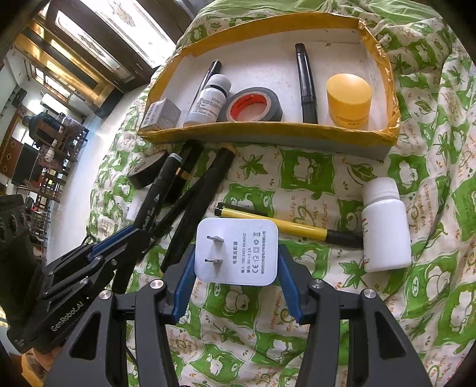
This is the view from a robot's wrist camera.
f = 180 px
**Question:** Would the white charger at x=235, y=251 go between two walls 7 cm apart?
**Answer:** yes

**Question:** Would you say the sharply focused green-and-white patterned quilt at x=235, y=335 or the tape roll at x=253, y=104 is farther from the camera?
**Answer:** the tape roll

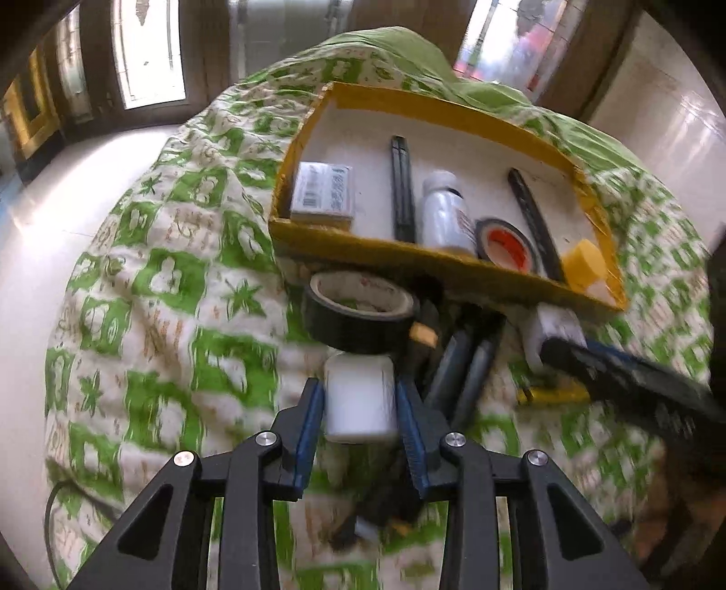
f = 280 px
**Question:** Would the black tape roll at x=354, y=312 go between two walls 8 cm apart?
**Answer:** yes

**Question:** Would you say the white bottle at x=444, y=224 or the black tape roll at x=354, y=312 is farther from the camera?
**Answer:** the white bottle

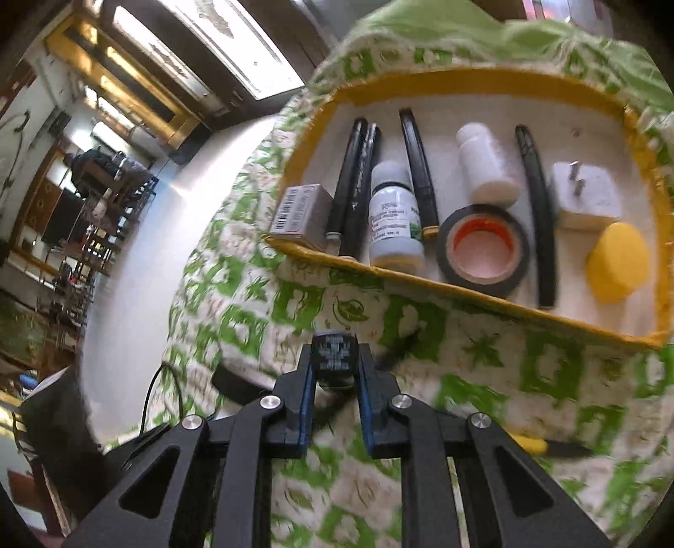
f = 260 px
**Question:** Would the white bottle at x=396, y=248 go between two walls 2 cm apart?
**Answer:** no

